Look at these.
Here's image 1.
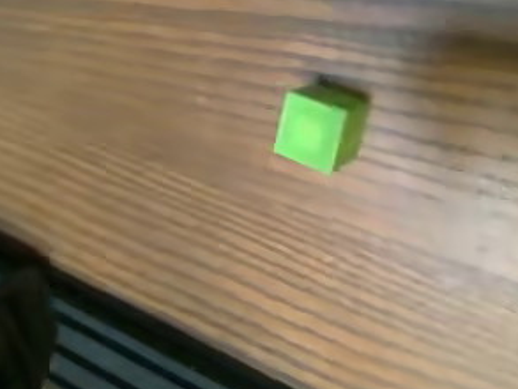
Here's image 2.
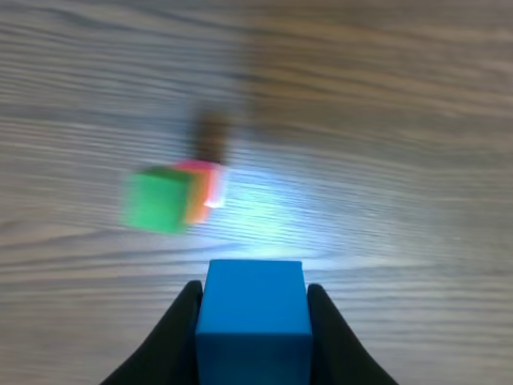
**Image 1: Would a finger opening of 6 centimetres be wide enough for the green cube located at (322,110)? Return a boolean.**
True

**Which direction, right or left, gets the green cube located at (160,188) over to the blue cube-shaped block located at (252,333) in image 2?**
Right.

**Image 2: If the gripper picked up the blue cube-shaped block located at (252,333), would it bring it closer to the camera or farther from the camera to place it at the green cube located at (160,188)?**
Farther.

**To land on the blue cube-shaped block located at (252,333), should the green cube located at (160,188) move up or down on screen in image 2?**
Down.

